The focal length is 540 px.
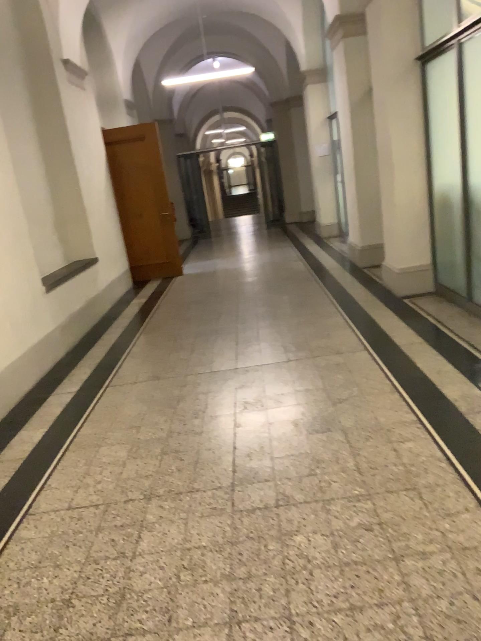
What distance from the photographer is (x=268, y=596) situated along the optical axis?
1.85m

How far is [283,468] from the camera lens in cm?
263

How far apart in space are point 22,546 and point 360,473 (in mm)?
1541

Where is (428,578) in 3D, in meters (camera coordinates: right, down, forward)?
(0.64, 0.89, 1.83)

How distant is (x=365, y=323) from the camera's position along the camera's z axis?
15.5ft

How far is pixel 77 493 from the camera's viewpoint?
2.68 m

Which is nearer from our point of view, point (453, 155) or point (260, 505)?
point (260, 505)

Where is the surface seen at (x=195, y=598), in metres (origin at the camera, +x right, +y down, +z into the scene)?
(-0.16, 0.99, 1.89)

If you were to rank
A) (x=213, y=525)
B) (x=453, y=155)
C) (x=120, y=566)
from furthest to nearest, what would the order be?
1. (x=453, y=155)
2. (x=213, y=525)
3. (x=120, y=566)

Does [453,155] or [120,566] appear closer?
[120,566]

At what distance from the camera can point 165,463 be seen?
2.84 meters

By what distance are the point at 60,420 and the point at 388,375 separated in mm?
2222

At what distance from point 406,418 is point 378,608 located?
53.8 inches

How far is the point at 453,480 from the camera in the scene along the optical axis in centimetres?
235

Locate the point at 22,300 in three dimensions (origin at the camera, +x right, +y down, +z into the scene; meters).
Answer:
(-1.80, -0.15, 4.41)

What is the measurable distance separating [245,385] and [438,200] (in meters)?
2.62

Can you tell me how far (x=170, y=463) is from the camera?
2834 mm

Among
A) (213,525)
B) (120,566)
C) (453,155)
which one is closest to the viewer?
(120,566)

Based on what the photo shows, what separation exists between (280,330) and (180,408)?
159 centimetres

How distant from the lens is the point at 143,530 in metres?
2.31

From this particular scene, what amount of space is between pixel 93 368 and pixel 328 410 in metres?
2.32

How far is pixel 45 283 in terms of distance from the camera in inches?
196
